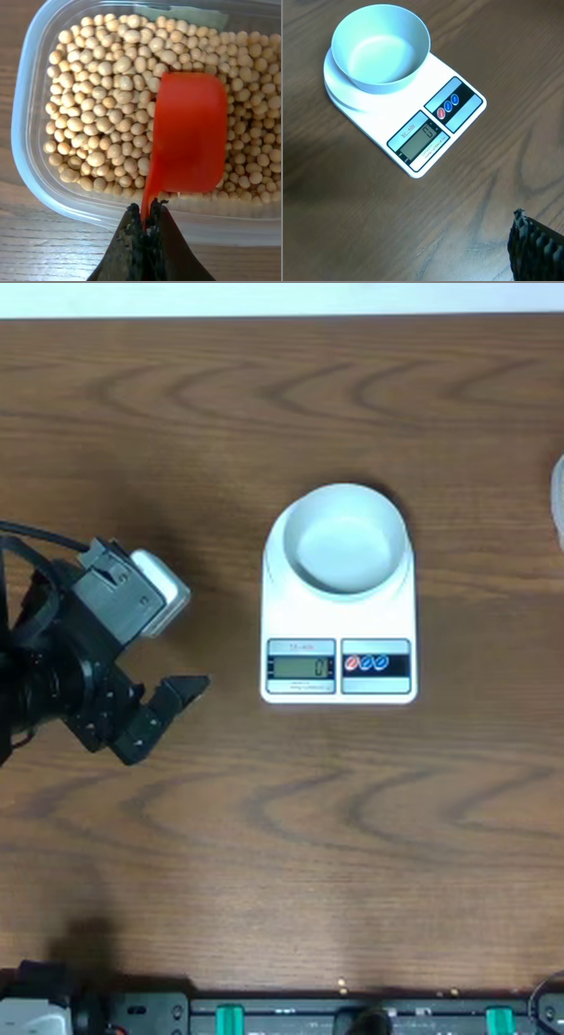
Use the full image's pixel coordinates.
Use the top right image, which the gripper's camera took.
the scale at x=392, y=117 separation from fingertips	25.2 centimetres
